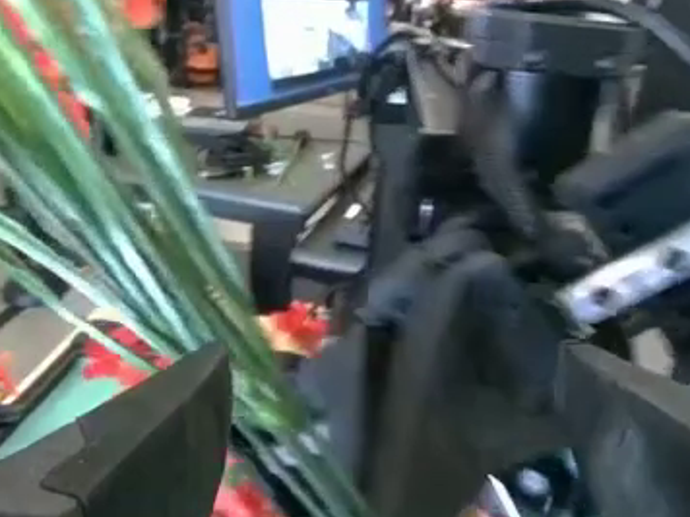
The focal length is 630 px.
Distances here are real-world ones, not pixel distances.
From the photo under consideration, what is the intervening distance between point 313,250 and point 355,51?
57.8cm

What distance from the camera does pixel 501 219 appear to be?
240mm

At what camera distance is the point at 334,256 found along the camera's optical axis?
1.01 m

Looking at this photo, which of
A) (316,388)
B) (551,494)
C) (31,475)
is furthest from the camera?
(551,494)

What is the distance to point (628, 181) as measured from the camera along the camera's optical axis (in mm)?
164

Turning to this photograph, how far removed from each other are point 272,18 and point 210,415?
1.02 m

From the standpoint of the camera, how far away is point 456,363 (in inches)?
6.58

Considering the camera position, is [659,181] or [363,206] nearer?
[659,181]

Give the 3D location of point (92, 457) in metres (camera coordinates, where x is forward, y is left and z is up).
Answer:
(0.065, 0.026, -0.021)

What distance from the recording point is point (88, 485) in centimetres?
6.0

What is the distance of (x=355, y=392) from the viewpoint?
0.584 ft

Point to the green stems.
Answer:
(99, 208)

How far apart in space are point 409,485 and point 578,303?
69 millimetres

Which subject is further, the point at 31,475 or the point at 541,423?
the point at 541,423

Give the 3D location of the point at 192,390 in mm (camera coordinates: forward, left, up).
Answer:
(84, 21, -18)

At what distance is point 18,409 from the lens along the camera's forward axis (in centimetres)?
67.8

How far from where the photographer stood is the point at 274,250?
1031mm

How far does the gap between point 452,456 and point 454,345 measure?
0.03m
